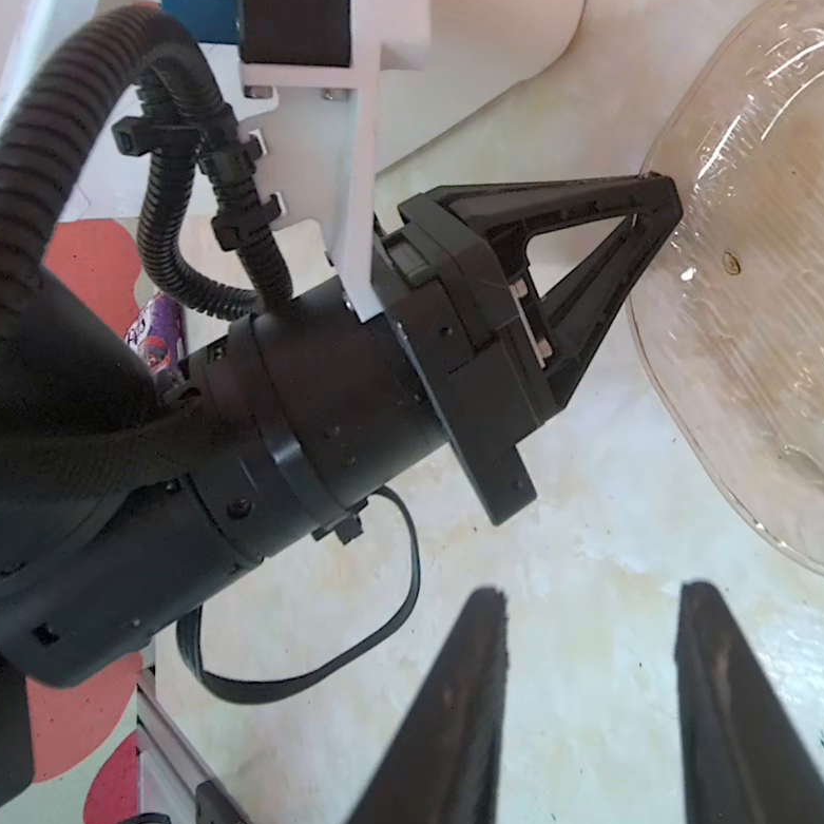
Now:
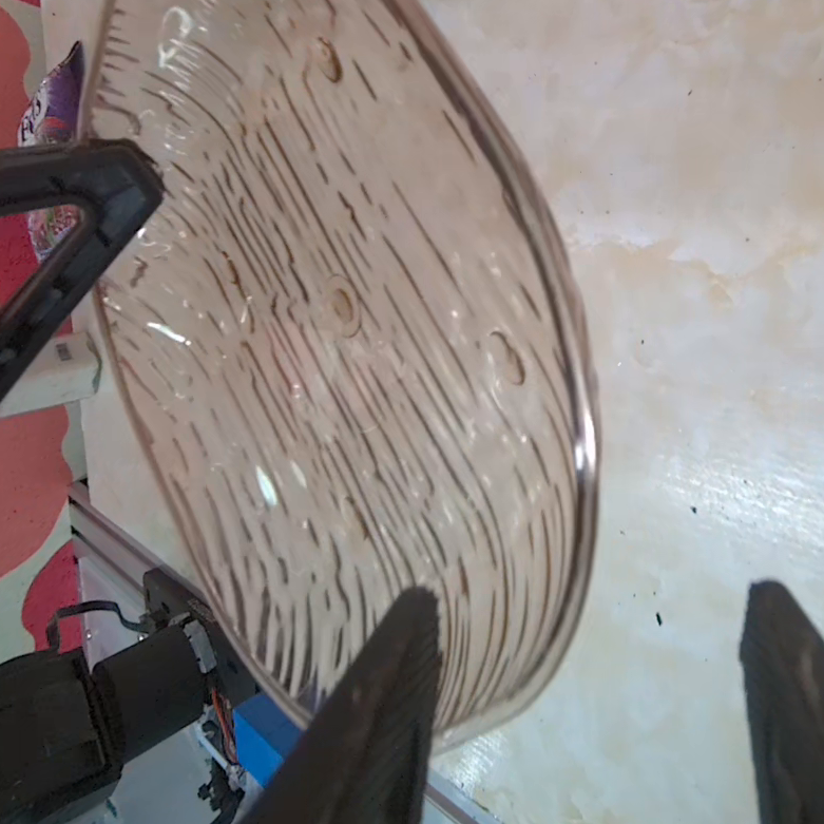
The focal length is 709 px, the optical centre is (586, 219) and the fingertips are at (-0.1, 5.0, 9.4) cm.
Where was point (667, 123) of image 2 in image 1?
[655, 461]
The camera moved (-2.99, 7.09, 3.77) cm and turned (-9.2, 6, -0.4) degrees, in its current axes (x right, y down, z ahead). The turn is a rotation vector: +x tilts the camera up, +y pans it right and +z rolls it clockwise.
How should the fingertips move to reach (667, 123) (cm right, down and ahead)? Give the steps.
In image 1: (655, 461)
Lens distortion: small, but non-square pixels can throw off triangulation
Estimated depth ≈ 23.5 cm
Right of the camera ≈ 2.7 cm
Down from the camera ≈ -3.0 cm
From the fingertips = (right, down, depth) - fingertips = (2.7, -3.0, 23.5) - (-0.1, 5.0, 9.4) = (2.8, -8.0, 14.1) cm
Is that point where the fingertips would close? no
